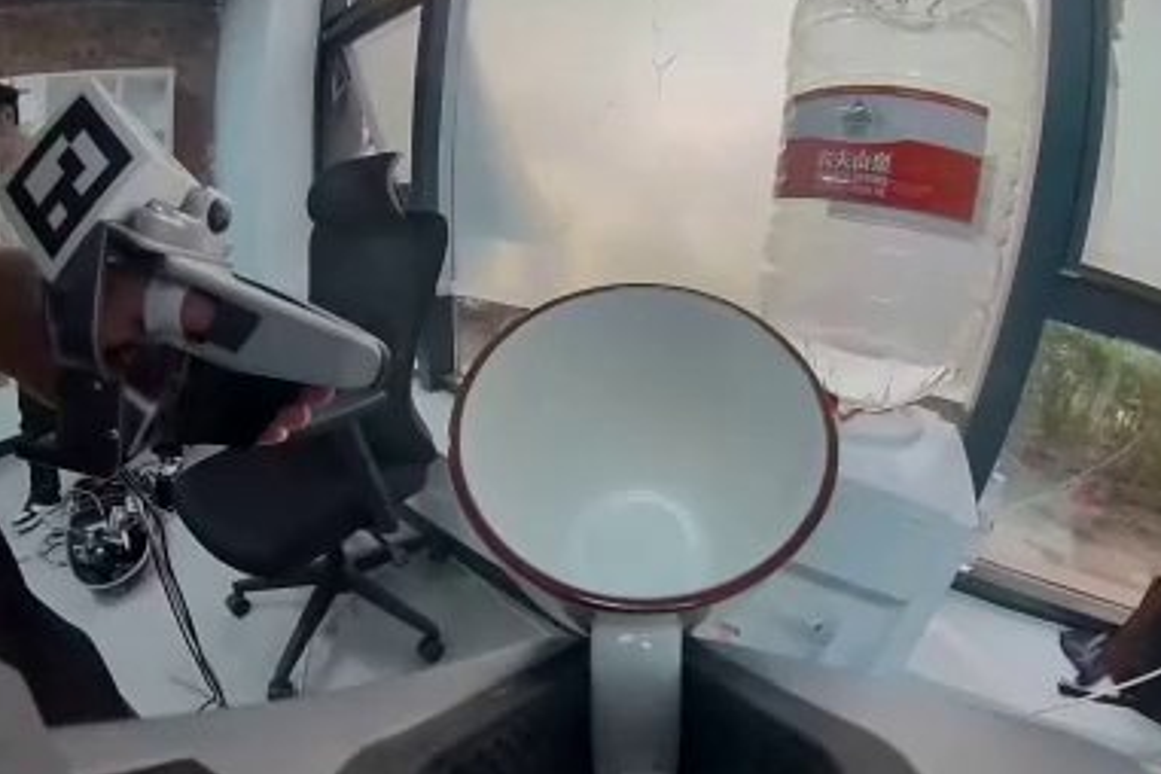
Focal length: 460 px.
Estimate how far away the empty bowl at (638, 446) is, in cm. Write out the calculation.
True size: about 8.7 cm
Edge pixels: (449, 447), (833, 447)
Size in pixels = 833 - 449 = 384 px
Depth = focal length * true size / size in pixels = 460 * 8.7 / 384 = 10.4 cm
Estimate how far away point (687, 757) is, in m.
0.09
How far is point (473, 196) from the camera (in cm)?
141.3
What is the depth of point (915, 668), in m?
0.72
